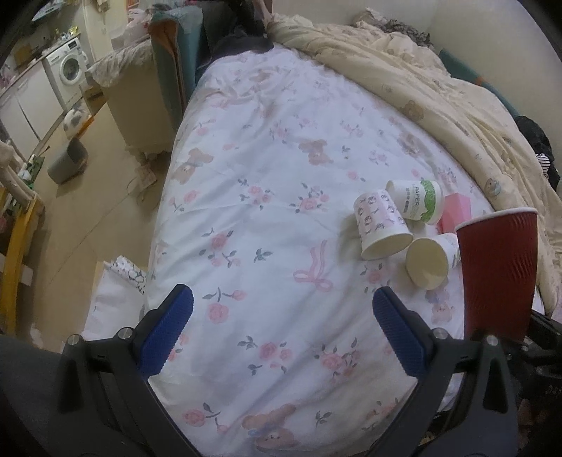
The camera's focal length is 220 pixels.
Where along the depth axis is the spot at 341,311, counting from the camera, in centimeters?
22.5
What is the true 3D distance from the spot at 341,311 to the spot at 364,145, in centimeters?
30.9
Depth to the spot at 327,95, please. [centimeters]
44.3
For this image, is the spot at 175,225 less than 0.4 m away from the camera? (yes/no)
yes
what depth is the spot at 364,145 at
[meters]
0.377
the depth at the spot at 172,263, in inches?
8.1
